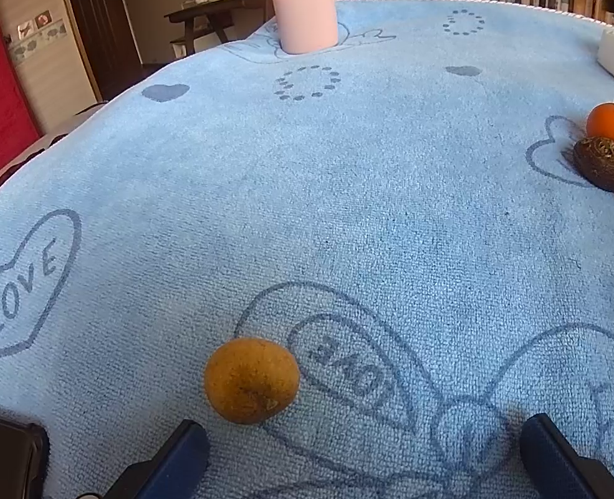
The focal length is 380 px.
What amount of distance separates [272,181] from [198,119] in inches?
3.25

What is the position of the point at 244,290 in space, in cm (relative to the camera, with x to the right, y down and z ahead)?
(-2.4, 1.5, 14.5)

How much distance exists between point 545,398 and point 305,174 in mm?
147

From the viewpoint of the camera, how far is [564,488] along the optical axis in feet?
0.202

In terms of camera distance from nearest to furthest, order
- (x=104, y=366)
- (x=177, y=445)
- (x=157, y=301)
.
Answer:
(x=177, y=445) → (x=104, y=366) → (x=157, y=301)

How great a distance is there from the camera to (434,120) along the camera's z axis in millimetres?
218

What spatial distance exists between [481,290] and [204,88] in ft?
0.779

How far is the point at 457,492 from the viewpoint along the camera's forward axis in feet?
0.268

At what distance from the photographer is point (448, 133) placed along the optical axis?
207mm

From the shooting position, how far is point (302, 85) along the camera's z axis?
26.7 centimetres

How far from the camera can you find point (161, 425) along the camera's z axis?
0.354 feet

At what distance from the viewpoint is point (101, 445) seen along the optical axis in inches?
4.00

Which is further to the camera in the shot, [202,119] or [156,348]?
[202,119]

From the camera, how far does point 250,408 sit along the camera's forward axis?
0.097 metres

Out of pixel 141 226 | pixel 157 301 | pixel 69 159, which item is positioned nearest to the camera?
pixel 157 301

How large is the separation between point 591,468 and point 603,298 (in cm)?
8.1

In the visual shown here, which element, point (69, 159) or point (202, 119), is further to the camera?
point (202, 119)

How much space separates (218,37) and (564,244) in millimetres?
3203

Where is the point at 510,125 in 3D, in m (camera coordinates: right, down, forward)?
(0.122, -0.082, 0.207)

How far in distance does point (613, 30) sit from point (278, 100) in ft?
1.158

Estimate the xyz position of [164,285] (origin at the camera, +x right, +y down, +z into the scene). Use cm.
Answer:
(-5.7, 1.3, 14.6)

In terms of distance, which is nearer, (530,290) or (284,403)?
(284,403)

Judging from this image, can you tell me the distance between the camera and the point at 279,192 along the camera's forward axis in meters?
0.183
